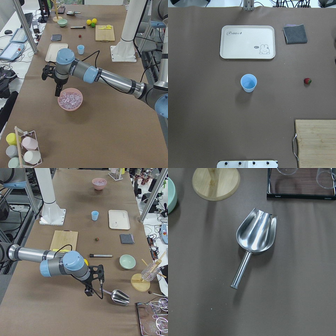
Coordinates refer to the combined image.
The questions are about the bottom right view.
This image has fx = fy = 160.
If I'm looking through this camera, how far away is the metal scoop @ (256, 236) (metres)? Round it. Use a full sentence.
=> Seen from the camera, the metal scoop @ (256, 236) lies at a depth of 0.42 m.
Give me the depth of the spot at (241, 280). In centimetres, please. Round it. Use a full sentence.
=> Looking through the camera, the spot at (241, 280) is about 42 cm away.
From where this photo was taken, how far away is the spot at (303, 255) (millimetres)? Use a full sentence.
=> Seen from the camera, the spot at (303, 255) lies at a depth of 436 mm.
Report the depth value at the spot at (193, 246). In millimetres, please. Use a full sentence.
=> From where the picture was taken, the spot at (193, 246) is about 446 mm away.
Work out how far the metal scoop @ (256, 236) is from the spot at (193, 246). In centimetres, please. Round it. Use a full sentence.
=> From the metal scoop @ (256, 236) to the spot at (193, 246) it is 18 cm.
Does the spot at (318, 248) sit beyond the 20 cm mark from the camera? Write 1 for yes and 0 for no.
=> 1
